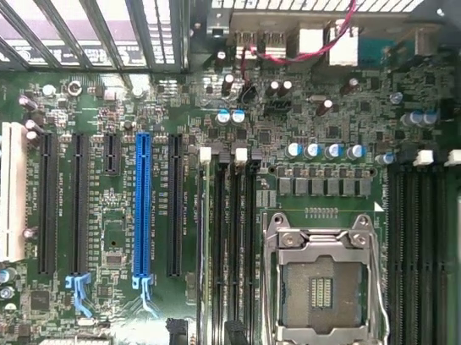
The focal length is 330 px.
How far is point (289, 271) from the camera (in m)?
0.22
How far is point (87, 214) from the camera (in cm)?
21.8
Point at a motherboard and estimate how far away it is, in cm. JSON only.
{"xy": [205, 247], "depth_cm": 21.5}
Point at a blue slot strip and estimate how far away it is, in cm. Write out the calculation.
Position in the image: (142, 213)
Opposite edges: (141, 288), (144, 133)
Apparent span = sqrt((144 - 141)^2 + (288 - 133)^2) = 155 px
Physical span ≈ 9.8 cm
Distance from the camera = focal length * physical span / apparent span = 330 * 9.8 / 155 = 20.9 cm
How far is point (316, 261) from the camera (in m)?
0.22
